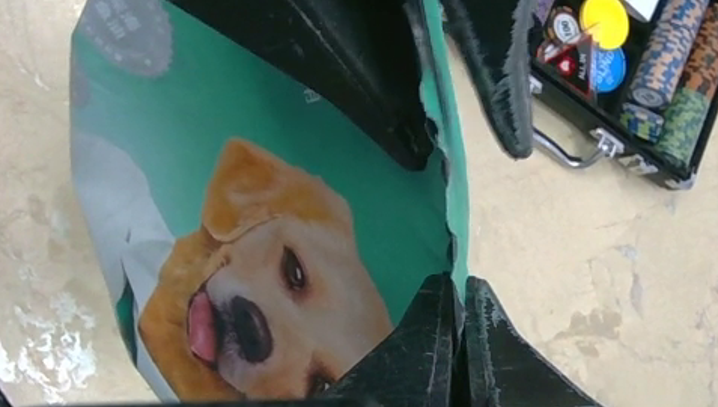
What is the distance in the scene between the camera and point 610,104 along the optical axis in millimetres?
548

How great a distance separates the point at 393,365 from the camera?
0.094 metres

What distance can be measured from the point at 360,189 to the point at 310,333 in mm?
54

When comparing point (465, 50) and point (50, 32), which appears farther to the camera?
point (50, 32)

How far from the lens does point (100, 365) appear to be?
43.4cm

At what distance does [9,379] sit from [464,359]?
39.6 centimetres

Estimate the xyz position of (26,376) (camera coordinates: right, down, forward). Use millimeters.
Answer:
(-195, 103, 422)

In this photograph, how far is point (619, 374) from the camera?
1.860 feet

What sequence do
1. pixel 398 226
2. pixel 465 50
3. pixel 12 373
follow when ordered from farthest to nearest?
pixel 12 373 → pixel 398 226 → pixel 465 50

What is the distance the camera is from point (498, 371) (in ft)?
0.295

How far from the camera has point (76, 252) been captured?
432 mm

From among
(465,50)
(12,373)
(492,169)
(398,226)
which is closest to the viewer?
(465,50)

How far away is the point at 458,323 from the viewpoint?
11.6cm

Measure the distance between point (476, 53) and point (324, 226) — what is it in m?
0.086

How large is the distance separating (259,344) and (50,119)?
0.282 m

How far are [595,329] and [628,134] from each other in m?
0.175

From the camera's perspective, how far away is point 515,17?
9.2cm

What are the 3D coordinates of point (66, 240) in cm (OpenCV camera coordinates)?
(-17.5, 2.3, 43.1)

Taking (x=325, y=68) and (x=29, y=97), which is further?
(x=29, y=97)

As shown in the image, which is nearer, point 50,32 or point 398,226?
point 398,226

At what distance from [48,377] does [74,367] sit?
14mm

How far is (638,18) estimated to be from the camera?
21.87 inches

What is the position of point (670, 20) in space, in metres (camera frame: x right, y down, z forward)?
(0.278, -0.164, 0.549)
